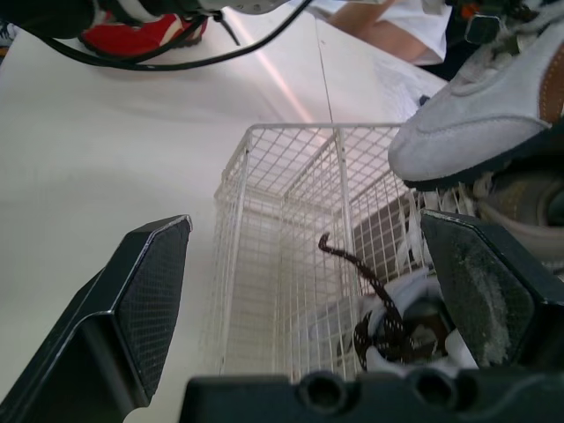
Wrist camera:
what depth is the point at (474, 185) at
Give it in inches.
Approximately 8.7 in.
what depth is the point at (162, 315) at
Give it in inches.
Approximately 3.0 in.
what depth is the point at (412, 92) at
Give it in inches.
Approximately 26.5 in.
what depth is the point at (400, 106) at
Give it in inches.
Approximately 24.4 in.
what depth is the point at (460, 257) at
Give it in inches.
Approximately 3.2 in.
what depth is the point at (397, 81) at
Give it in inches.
Approximately 26.0 in.
